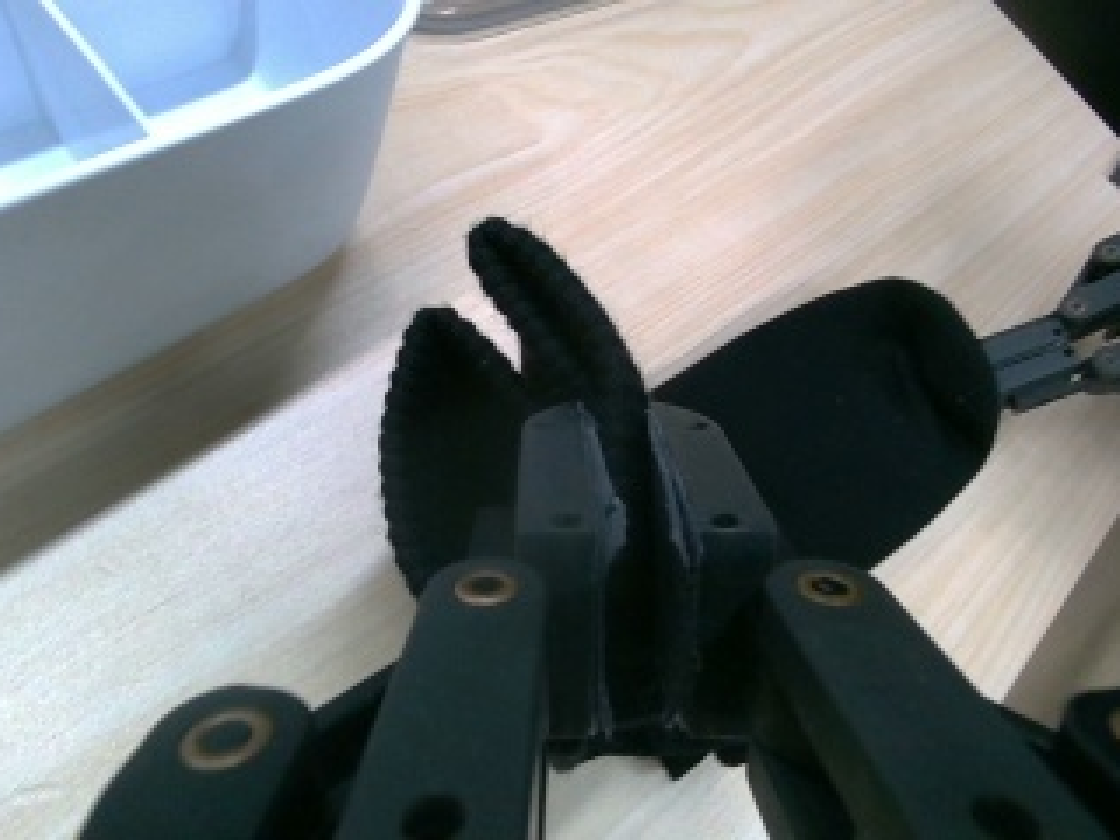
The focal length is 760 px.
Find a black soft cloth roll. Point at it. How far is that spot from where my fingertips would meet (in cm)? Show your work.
Where the fingertips would meet: at (607, 470), depth ≈ 11.4 cm
Black soft cloth roll: at (848, 397), depth ≈ 25.0 cm
Forward = object depth − fingertip depth = 25.0 − 11.4 = 13.6 cm
Right of the fingertips ≈ 9.1 cm
Down from the fingertips ≈ -1.5 cm
Straight-line distance = √(forward² + right² + down²) = √(13.6² + 9.1² + (-1.5)²) = 16.4 cm
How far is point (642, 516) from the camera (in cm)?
9.6
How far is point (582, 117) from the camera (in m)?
0.265
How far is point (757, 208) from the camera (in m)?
0.279
